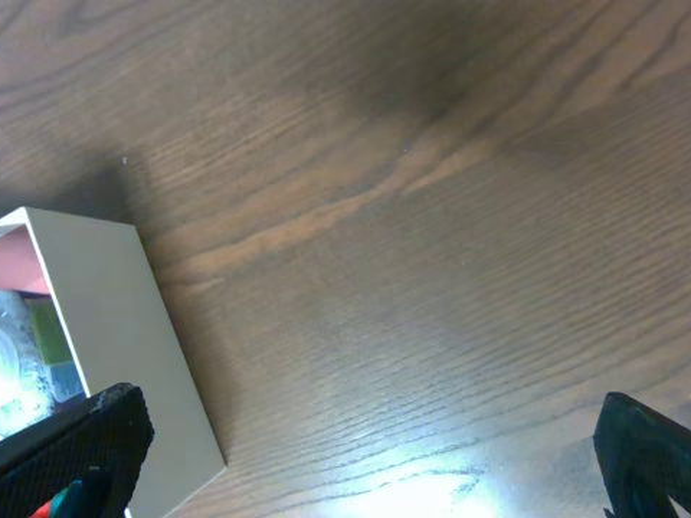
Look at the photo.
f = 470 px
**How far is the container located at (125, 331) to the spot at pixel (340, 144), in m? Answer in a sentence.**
Between the container located at (125, 331) and the spot at pixel (340, 144), the distance is 0.182m.

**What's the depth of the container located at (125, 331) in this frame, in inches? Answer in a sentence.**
Looking through the camera, the container located at (125, 331) is about 11.5in away.

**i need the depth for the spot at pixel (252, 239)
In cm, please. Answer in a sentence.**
The spot at pixel (252, 239) sits 33.1cm from the camera.

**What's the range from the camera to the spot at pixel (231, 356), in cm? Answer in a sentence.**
The z-distance from the camera to the spot at pixel (231, 356) is 33.0cm.

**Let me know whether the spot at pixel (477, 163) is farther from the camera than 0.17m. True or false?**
True

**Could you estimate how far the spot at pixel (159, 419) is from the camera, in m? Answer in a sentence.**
From where the picture was taken, the spot at pixel (159, 419) is about 0.285m away.

